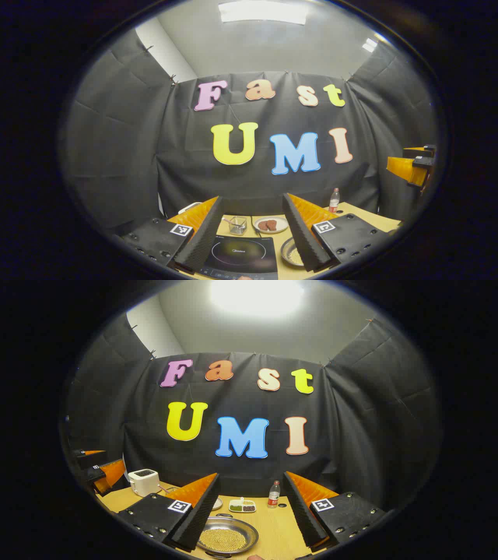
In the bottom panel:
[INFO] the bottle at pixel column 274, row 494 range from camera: 24 in.
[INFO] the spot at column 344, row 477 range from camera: 23 in.
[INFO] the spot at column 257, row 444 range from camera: 32 in.
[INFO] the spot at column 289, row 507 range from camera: 23 in.
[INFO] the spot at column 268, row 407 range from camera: 34 in.
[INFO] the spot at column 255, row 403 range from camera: 34 in.
